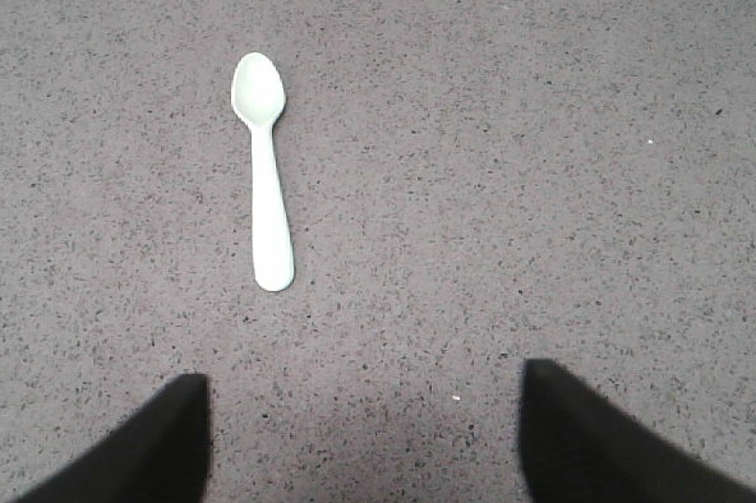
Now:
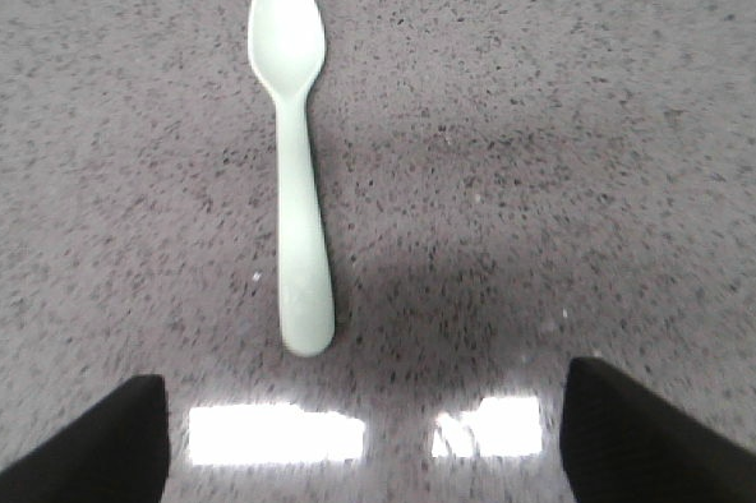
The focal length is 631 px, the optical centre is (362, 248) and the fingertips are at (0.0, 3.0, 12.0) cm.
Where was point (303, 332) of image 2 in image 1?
[271, 274]
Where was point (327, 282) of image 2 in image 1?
[288, 240]
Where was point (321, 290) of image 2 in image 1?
[283, 243]
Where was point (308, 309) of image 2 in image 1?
[274, 258]
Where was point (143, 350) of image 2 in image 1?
[147, 297]
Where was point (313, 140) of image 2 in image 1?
[277, 155]
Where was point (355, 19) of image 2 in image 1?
[305, 86]
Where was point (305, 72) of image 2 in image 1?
[270, 113]
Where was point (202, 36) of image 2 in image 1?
[198, 97]
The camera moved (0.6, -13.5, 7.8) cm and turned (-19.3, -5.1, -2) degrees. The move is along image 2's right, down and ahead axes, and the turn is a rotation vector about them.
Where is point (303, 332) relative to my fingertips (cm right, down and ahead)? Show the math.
Same point in image 1: (271, 274)
Lens distortion: small
Corrected for the turn = (271, 274) rotated by (19.3, 5.1, 2) degrees = (328, 54)
Disparity in y = 54 − 332 = -278 px
Pixels from centre = 54 − 248 = -194 px
Depth = (focal length × move down − pixels from centre × move ahead) / disparity = (631 × (-13.5) − (-194) × 7.8) / (-278) = (-8518.5 − (-1513.2)) / (-278) = -7005.3 / (-278) = 25.2 cm
Right of the camera = (x − centre x) × depth / focal length = (303 − 362) × 25.2 / 631 = -2.4 cm
Down from the camera = (y − centre y) × depth / focal length = (332 − 248) × 25.2 / 631 = 3.4 cm
From the fingertips = (right, down, depth) − fingertips = (-2.4, 3.4, 25.2) − (0.0, 3.0, 12.0) = (-2.4, 0.4, 13.2) cm
Is that point where the fingertips would close? no
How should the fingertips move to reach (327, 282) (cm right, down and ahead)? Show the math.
Same point in image 1: (288, 240)
Lens distortion: small
Corrected for the turn = (288, 240) rotated by (19.3, 5.1, 2) degrees = (346, 17)
Disparity in y = 17 − 282 = -265 px
Pixels from centre = 17 − 248 = -231 px
Depth = (focal length × move down − pixels from centre × move ahead) / disparity = (631 × (-13.5) − (-231) × 7.8) / (-265) = (-8518.5 − (-1801.8)) / (-265) = -6716.7 / (-265) = 25.3 cm
Right of the camera = (x − centre x) × depth / focal length = (327 − 362) × 25.3 / 631 = -1.4 cm
Down from the camera = (y − centre y) × depth / focal length = (282 − 248) × 25.3 / 631 = 1.4 cm
From the fingertips = (right, down, depth) − fingertips = (-1.4, 1.4, 25.3) − (0.0, 3.0, 12.0) = (-1.4, -1.6, 13.3) cm
Is that point where the fingertips would close? no
